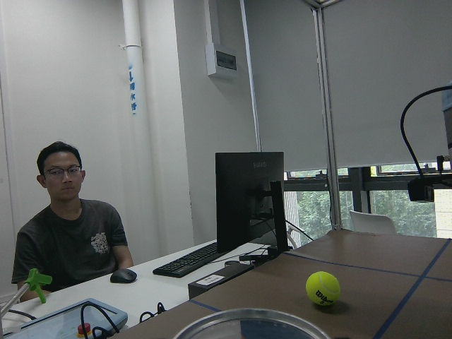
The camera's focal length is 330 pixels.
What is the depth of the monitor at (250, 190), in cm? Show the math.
True size ≈ 31.7 cm
Endpoints: (250, 152), (252, 240)
Size in the image = √((252 − 250)² + (240 − 152)²) = 88 px
Depth = focal length × true size ÷ size in the image = 330 × 31.7 ÷ 88 = 118.9 cm
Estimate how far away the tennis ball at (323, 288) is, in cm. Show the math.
True size ≈ 6.6 cm
Endpoints: (323, 271), (323, 305)
Size in the image = 305 − 271 = 34 px
Depth = focal length × true size ÷ size in the image = 330 × 6.6 ÷ 34 = 64.1 cm
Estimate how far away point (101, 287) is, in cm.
119.0
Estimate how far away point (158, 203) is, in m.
2.67
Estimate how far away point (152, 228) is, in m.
2.65
